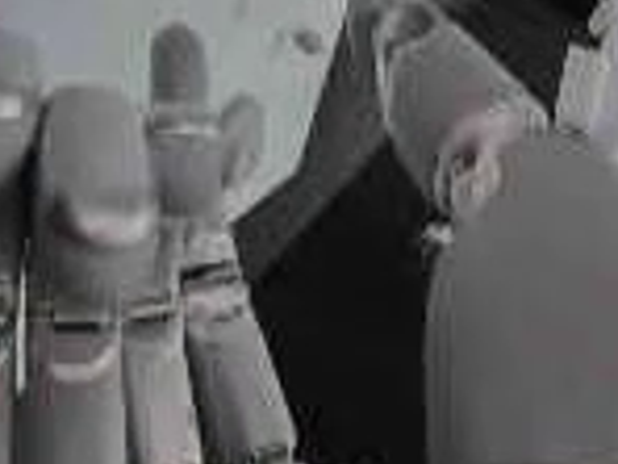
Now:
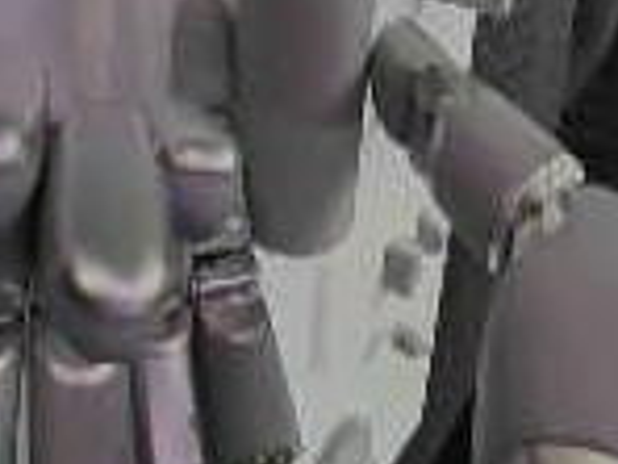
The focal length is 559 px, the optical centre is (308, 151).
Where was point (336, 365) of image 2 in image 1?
[251, 32]
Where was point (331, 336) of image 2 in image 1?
out of view
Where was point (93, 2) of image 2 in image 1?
out of view
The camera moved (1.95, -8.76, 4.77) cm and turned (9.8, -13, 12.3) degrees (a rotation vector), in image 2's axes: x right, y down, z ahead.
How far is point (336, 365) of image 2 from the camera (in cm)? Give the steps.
In image 1: (251, 32)
Lens distortion: too large to triangulate
Depth by eye: about 27.7 cm
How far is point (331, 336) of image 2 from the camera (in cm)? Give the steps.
In image 1: out of view, so can't triangulate
Depth by eye: about 26.4 cm
